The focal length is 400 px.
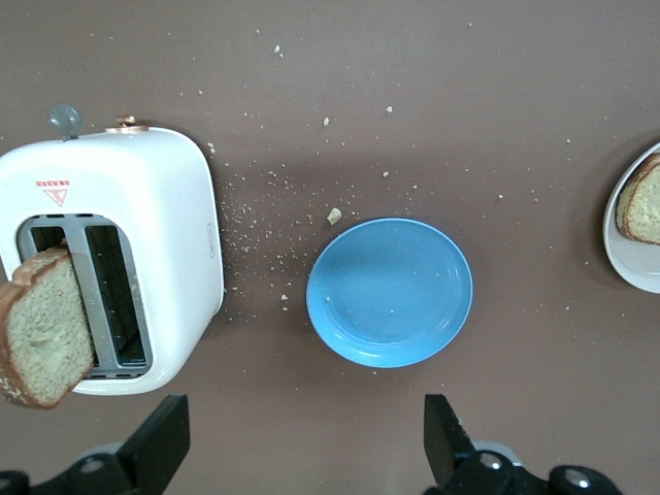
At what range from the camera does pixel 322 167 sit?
0.444m

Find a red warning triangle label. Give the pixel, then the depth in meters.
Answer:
(54, 195), 0.290 meters

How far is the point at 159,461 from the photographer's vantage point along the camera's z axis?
0.125m

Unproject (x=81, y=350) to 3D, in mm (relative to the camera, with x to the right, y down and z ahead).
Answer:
(-211, 83, 333)

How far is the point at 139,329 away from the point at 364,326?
0.884ft

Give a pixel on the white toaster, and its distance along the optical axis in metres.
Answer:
(113, 273), 0.334 metres

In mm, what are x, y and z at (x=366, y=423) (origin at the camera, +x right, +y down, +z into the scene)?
(48, 246, 571)

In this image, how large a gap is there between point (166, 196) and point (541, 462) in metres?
0.644

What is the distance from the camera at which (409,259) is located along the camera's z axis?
475 mm

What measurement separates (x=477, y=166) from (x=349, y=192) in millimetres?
147

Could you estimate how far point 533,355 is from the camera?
1.749ft

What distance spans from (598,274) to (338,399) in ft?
1.225

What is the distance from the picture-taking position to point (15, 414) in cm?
56.1

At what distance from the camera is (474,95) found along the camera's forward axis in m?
0.419

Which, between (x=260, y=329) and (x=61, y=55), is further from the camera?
(x=260, y=329)

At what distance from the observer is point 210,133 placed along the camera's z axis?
430 mm

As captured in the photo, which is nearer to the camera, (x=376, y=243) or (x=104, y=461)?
(x=104, y=461)

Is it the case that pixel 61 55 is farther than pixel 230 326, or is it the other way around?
pixel 230 326

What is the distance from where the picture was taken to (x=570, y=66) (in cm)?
41.0
